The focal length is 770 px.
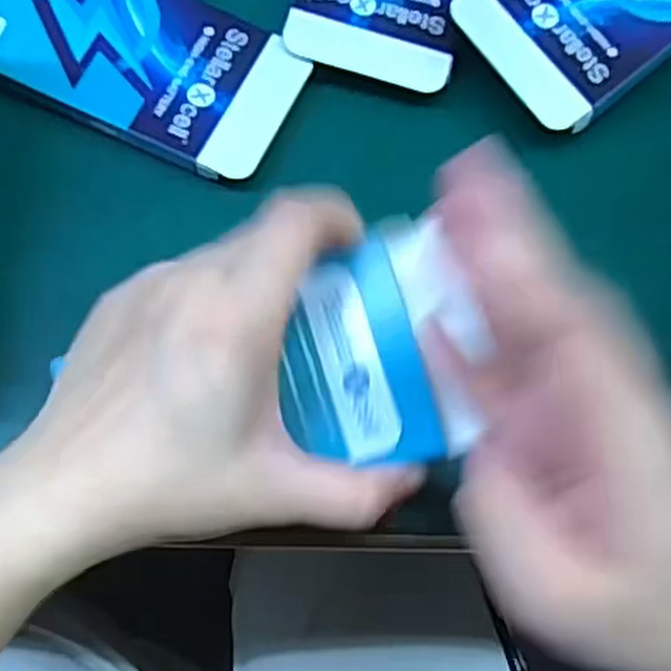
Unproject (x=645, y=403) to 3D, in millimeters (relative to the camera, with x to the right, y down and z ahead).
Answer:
(82, 20, 210)

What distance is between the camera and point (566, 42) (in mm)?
381

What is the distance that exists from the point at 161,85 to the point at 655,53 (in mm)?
224

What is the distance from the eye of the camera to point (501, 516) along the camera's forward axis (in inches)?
8.66

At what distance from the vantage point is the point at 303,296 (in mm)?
272

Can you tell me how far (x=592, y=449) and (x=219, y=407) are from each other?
0.107 m

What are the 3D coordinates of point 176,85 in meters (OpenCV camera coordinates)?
(-0.072, -0.107, 0.361)

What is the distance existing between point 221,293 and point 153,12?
194 mm

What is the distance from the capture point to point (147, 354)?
0.239 m

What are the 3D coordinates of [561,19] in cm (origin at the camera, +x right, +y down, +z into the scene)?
(10.0, -13.7, 38.3)

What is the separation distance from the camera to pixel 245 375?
23.6cm

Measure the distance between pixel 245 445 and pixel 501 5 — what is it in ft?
0.811

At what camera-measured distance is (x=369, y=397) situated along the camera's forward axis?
0.264 metres

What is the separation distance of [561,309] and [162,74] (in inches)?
8.87

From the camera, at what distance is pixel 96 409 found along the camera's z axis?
9.27 inches

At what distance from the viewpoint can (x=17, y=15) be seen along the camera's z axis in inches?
14.38

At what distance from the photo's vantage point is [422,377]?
0.861 feet

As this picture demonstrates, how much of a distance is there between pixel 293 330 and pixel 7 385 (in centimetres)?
12.6
